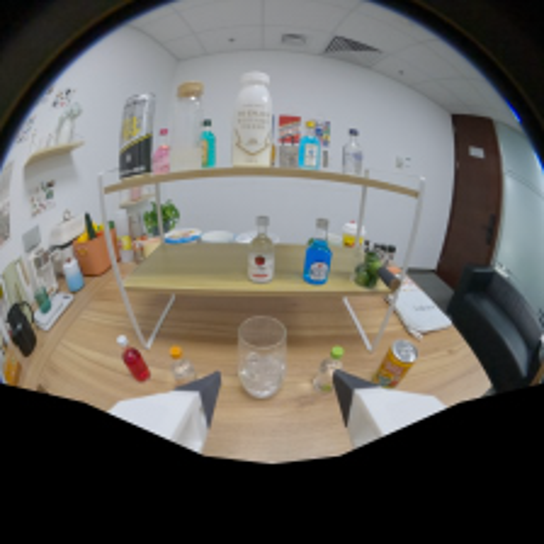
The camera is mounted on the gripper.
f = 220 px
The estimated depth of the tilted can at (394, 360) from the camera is 10.7 in.
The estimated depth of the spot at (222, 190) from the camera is 76.1 in.
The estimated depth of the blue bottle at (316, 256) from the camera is 12.0 in.
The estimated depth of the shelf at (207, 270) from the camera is 14.0 in.
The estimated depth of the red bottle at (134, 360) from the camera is 10.9 in.
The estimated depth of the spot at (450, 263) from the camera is 84.6 in.
